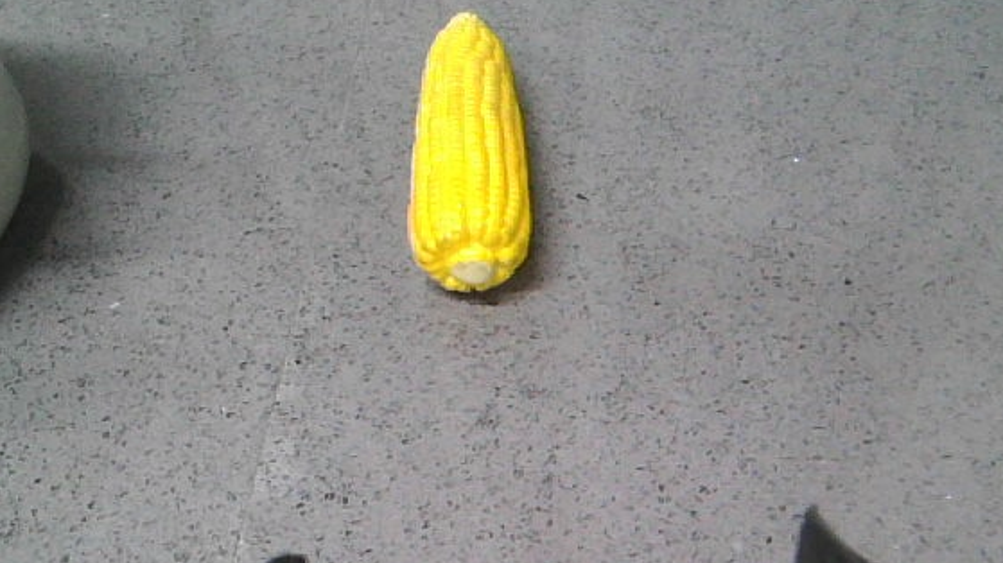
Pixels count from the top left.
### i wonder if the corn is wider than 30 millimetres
yes

